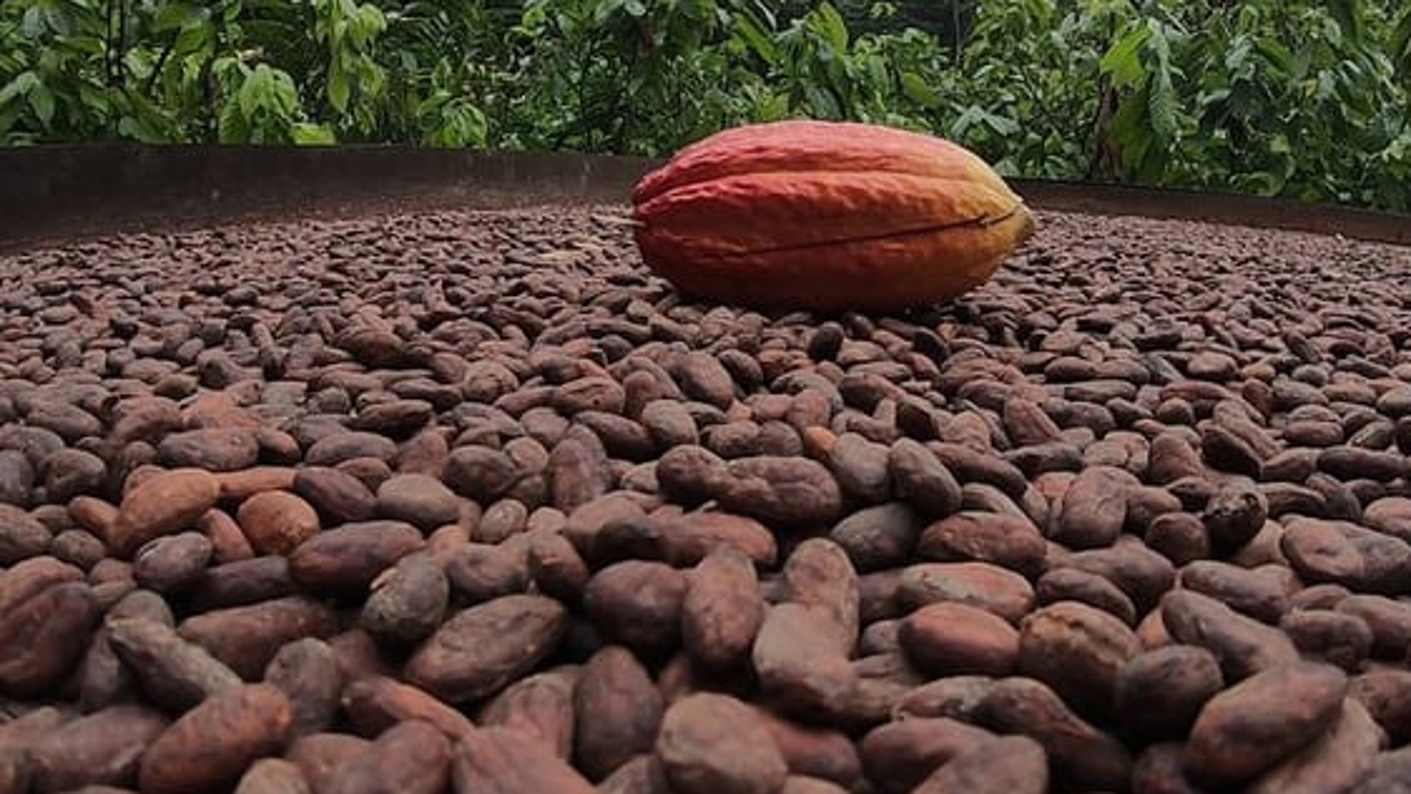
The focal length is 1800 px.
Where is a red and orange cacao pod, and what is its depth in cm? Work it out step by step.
Position in the image: (824, 217)
Endpoints: (638, 217), (1030, 222)
Size in the image = √((1030 − 638)² + (222 − 217)²) = 392 px
True size ≈ 18.5 cm
Depth = focal length × true size / size in the image = 1800 × 18.5 / 392 = 84.9 cm
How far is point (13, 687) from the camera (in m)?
0.580
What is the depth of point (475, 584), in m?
0.595
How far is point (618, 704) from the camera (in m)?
0.567
